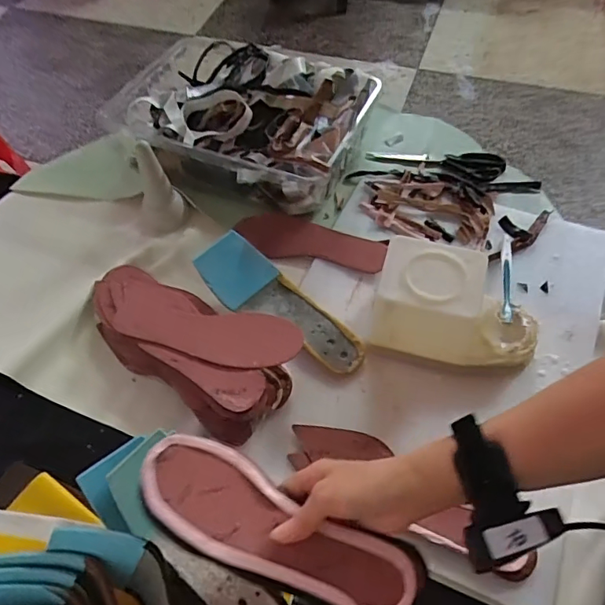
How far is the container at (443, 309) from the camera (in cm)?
58.4
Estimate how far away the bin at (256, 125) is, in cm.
80.6
